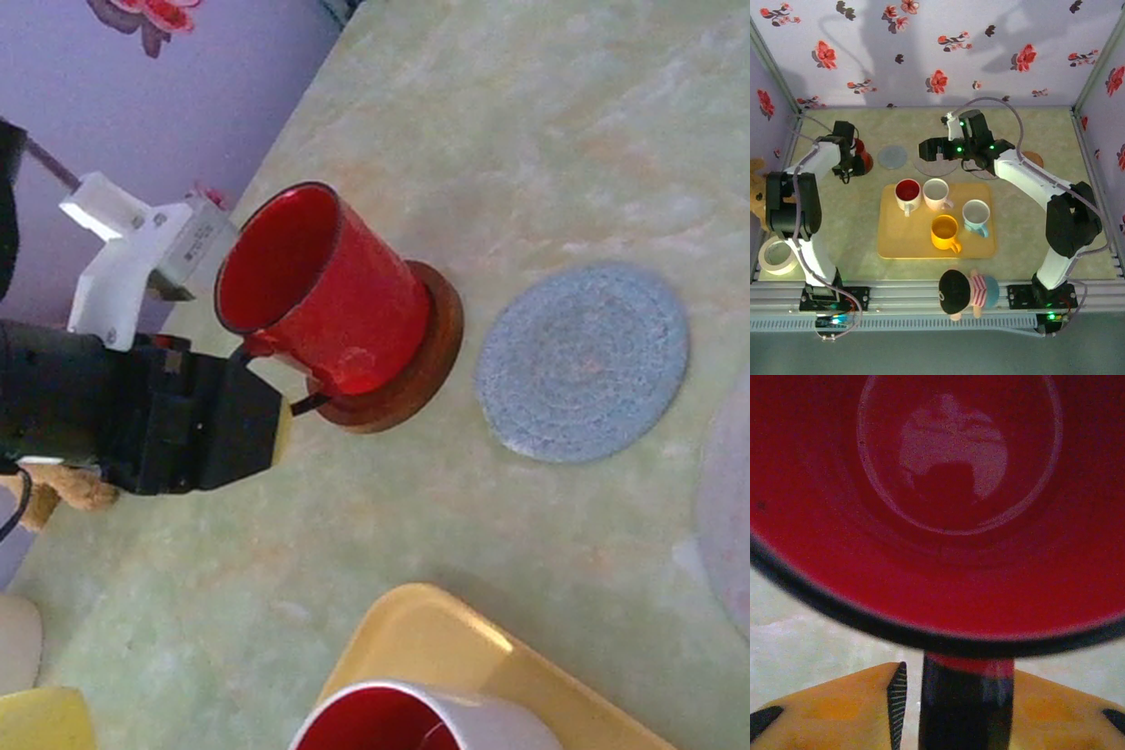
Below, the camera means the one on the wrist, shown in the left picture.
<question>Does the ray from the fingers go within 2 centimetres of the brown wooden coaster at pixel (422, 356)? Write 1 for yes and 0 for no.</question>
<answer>0</answer>
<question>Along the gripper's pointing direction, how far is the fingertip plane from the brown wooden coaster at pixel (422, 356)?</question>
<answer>About 30.3 centimetres.</answer>
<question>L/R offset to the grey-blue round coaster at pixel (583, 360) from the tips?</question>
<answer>Right 7.1 centimetres.</answer>
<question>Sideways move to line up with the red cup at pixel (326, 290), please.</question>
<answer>Left 5.1 centimetres.</answer>
